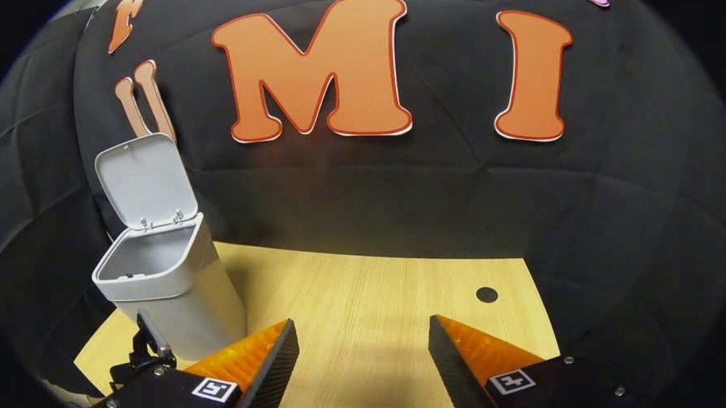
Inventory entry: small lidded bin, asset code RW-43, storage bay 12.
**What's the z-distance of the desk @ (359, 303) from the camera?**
63.4 centimetres

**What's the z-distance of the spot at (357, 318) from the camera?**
59.0 centimetres

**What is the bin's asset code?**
The bin's asset code is RW-43.

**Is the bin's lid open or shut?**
Open

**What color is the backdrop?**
Black

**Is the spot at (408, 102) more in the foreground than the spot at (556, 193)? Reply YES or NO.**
YES

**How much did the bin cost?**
The photo doesn't show what the bin cost, so I can't tell.

